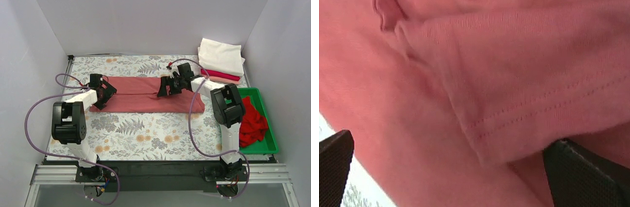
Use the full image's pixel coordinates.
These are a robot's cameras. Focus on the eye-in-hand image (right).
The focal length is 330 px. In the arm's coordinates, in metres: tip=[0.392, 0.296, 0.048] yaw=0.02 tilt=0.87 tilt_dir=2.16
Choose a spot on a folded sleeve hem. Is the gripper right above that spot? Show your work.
Folded sleeve hem: at (534, 99)
Going straight down, the gripper lands at: (457, 132)
Offset right in the image ≈ 0.034 m
Offset up in the image ≈ 0.018 m
Image right, in the arm's axes = (cos(yaw), sin(yaw)) = (cos(0.02), sin(0.02)) = (1.000, 0.020)
Image up, in the arm's axes = (-sin(yaw), cos(yaw)) = (-0.020, 1.000)
Move = offset right × image right + offset up × image up = 0.034 × (1.000, 0.020) + 0.018 × (-0.020, 1.000) = (0.034, 0.019) m
Goal = tip + move = (0.392, 0.296) + (0.034, 0.019) = (0.426, 0.315) m
Length of the move = √(0.034² + 0.019²) = 0.039 m
Lined up (within 0.02 m)? 0.039 ≥ 0.02, so no
